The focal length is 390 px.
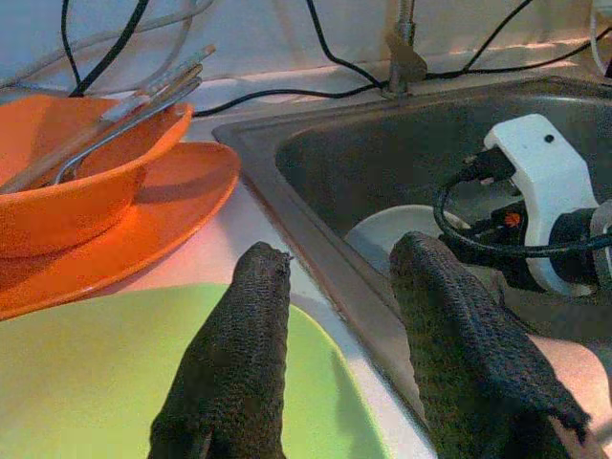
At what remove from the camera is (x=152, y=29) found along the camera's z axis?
1.257 feet

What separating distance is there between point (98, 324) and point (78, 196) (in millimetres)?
58

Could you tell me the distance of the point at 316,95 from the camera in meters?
0.497

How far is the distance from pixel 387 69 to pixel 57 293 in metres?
0.483

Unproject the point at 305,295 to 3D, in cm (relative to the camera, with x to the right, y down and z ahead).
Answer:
(-0.1, 3.2, 20.0)

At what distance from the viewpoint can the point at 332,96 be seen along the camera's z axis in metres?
0.504

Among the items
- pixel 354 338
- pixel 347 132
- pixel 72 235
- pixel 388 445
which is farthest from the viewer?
pixel 347 132

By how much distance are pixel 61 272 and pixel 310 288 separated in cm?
13.7

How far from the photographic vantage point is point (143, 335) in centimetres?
16.1

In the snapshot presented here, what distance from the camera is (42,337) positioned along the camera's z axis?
0.152 metres

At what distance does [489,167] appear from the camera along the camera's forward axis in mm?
244

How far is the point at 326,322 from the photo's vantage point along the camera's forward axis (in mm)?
184

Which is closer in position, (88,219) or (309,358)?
(309,358)

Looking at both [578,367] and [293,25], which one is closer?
[578,367]

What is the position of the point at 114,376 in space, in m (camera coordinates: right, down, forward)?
(-0.077, 0.057, 0.153)

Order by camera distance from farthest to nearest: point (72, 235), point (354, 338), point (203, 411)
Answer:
1. point (72, 235)
2. point (354, 338)
3. point (203, 411)

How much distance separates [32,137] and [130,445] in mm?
247

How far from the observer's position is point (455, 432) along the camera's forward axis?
64 millimetres

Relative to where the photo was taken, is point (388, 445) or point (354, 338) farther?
point (354, 338)

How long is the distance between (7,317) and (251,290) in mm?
138

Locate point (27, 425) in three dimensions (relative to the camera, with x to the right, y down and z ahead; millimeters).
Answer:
(-101, 69, 139)

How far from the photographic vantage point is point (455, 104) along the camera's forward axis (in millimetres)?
503

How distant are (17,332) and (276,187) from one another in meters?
0.189
